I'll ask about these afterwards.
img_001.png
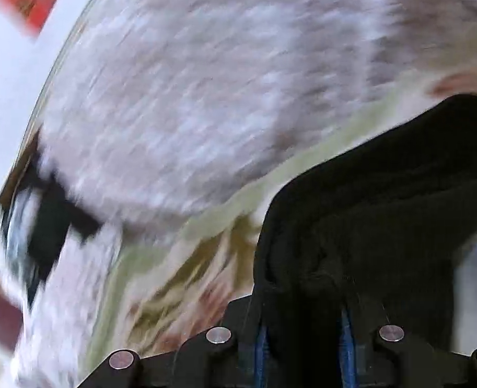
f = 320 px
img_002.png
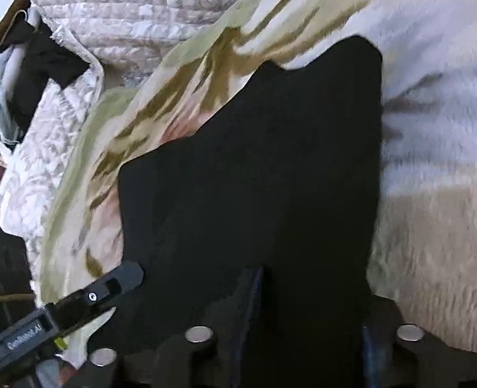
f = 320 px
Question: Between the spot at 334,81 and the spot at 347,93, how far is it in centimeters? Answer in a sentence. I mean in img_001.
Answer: The 3D distance between the spot at 347,93 and the spot at 334,81 comes to 3.0 cm.

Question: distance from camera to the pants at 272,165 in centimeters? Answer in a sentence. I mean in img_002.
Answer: The scene depth at the pants at 272,165 is 15.3 cm.

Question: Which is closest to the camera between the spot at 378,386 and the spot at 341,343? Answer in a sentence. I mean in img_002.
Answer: Weighing the spot at 378,386 against the spot at 341,343 for camera distance, the nearer is the spot at 378,386.

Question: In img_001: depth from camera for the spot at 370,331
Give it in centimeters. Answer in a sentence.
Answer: The distance between the lens and the spot at 370,331 is 7.4 cm.

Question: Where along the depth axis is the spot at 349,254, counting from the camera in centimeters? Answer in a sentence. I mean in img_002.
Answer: The spot at 349,254 is at a depth of 10.9 cm.

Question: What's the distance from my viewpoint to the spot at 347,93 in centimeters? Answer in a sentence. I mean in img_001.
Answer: From the lens, the spot at 347,93 is about 48.0 cm away.

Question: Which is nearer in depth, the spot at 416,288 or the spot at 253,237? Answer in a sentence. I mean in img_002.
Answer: For the spot at 416,288 versus the spot at 253,237, closer to the camera is the spot at 416,288.

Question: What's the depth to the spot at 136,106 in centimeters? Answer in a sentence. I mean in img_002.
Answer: Judging by eye, the spot at 136,106 is 46.5 cm from the camera.

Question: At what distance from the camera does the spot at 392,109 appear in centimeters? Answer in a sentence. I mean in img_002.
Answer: The distance between the camera and the spot at 392,109 comes out to 13.5 cm.

